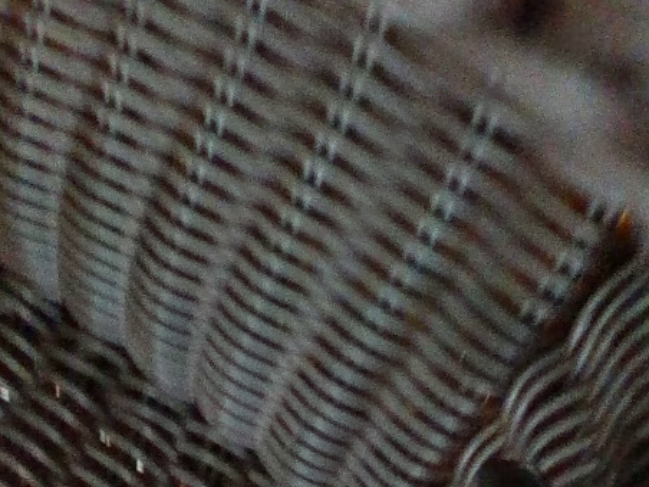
Give me the depth of the dark weave at 190,220. I need it in centimeters. Digits only. 21.5
Checking: how far is the surface at 259,131 from my camera right now in centimeters? Digits only. 20.1
Give me the depth of the surface at 181,75. I need it in centimeters. Digits only. 20.4
Tell me how far into the scene the surface at 29,137 sits, measured from the camera. I need it in centimeters. Digits only. 22.4
Camera distance of the surface at 85,65 in centimeters? Digits only. 21.1
